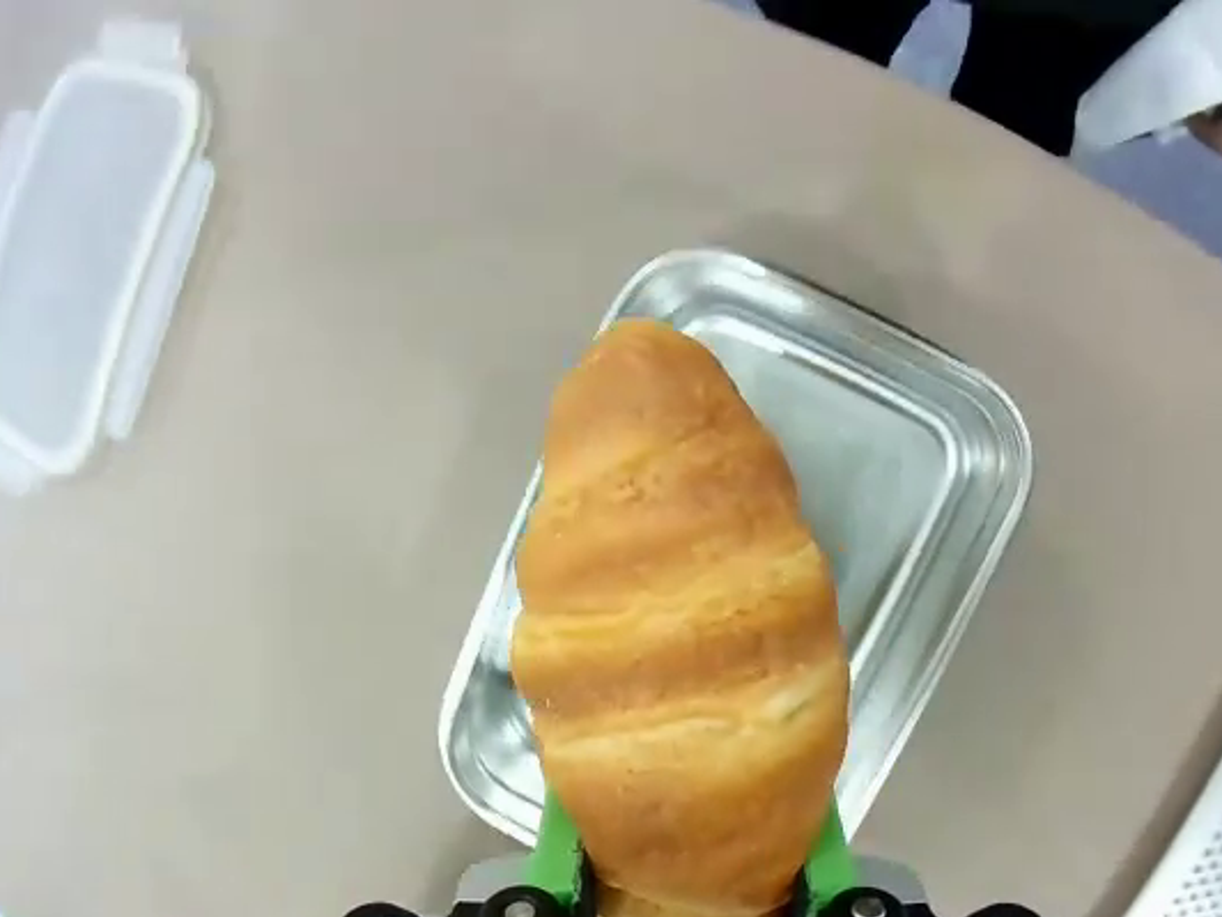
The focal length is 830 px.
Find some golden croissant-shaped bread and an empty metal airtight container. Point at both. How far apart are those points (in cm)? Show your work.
Golden croissant-shaped bread: at (683, 669), depth ≈ 11.1 cm
Empty metal airtight container: at (922, 437), depth ≈ 26.7 cm
Difference in the image plane ≈ 9.6 cm
Depth difference = 26.7 − 11.1 = 15.6 cm
Distance = √(difference in the image plane² + depth difference²) = √(9.6² + 15.6²) = 18.3 cm
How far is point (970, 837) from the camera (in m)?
0.293
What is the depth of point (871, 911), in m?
0.103
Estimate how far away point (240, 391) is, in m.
0.298
